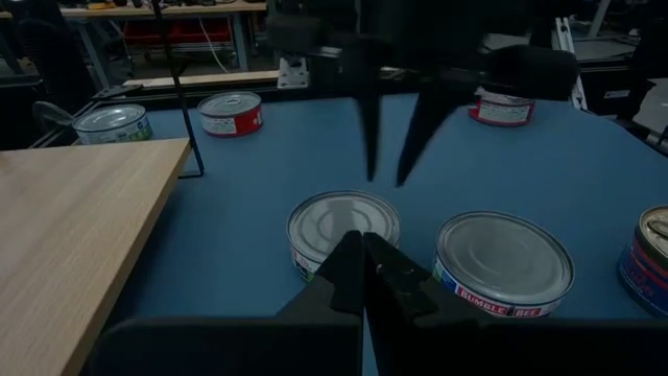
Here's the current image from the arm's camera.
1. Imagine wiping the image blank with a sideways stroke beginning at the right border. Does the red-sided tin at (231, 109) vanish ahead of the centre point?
No.
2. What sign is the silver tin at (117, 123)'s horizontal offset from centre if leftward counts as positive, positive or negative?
Positive.
